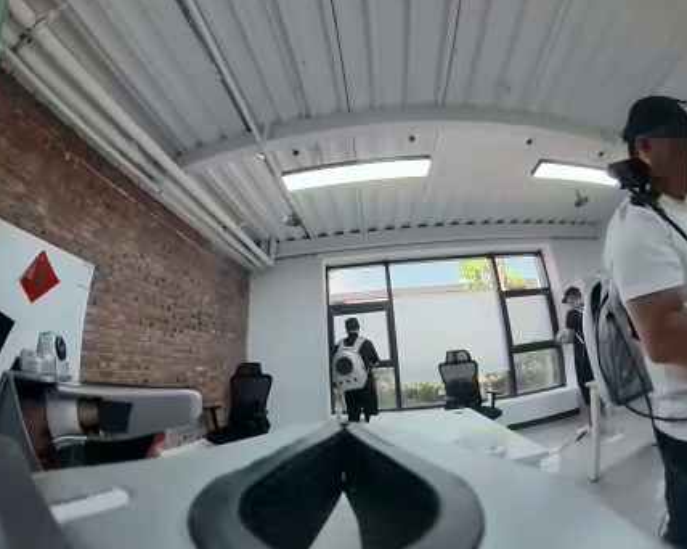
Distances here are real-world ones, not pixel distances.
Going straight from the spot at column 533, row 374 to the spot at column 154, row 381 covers four hundred forty-six centimetres.
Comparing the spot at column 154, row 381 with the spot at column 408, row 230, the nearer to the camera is the spot at column 154, row 381.
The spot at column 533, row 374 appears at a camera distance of two hundred seventy-one centimetres.
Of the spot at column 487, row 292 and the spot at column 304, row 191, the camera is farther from the spot at column 487, row 292.
